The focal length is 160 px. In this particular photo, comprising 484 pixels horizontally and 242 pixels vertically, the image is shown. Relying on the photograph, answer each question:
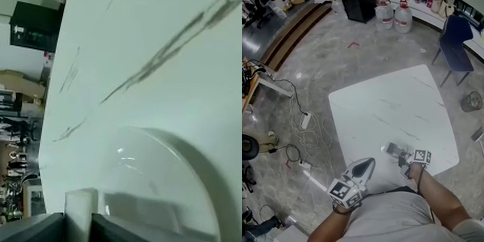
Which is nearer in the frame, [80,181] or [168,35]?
[168,35]

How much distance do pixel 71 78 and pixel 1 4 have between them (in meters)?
2.78

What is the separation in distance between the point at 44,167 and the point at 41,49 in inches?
80.58

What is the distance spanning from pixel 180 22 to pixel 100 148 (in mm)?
138

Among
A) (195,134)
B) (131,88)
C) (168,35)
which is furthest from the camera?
(131,88)

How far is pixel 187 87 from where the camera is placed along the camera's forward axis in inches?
3.82

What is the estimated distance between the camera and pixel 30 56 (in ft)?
9.02

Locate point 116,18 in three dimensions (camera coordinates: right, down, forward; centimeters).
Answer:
(-0.1, -11.7, 17.1)

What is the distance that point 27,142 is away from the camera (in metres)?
5.61

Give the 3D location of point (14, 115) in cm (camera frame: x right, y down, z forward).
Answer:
(-443.2, -33.0, 572.9)

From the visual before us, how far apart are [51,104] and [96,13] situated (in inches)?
11.13

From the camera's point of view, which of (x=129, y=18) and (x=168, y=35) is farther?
(x=129, y=18)

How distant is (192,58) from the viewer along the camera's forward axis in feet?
0.31

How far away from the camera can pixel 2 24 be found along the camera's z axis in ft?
6.20

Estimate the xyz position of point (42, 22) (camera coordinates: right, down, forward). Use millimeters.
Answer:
(-882, -1230, 1641)

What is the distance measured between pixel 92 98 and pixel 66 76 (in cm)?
15.1

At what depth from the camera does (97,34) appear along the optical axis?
209 mm

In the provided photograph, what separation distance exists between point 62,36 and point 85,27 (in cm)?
19.6

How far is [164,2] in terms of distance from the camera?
11.3cm

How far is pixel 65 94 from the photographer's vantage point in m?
0.31

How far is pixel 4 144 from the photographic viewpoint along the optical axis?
621.8 centimetres

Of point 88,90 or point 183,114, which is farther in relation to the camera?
point 88,90

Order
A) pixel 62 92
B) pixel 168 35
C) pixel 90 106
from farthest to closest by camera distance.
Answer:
pixel 62 92
pixel 90 106
pixel 168 35
